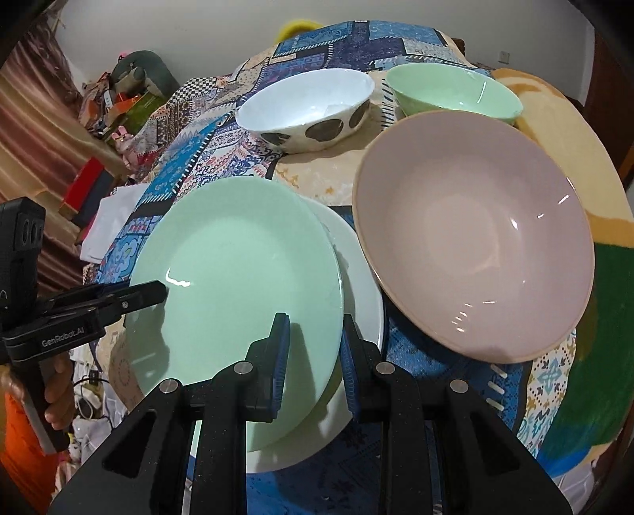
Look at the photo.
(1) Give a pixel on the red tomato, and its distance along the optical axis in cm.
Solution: I can't see the red tomato here.
(2) Now find how far point (x=383, y=169) is from point (x=391, y=380). Measure in cm.
Solution: 11.0 cm
(3) Point to the white spotted bowl.
Solution: (x=309, y=111)
(4) Give a pixel on the pink bowl, and its distance along the optical axis in cm.
Solution: (x=476, y=234), 13.4 cm
(5) How far does point (x=217, y=149) lie from the point of view of this shot in cm?
Solution: 29.8 cm
(6) Between point (x=391, y=327) and the white plate at pixel (x=357, y=301), how far is it in cm?
Solution: 2.9 cm
(7) What distance is the green bowl at pixel (x=452, y=95) from the camera at in cm?
Solution: 18.9 cm
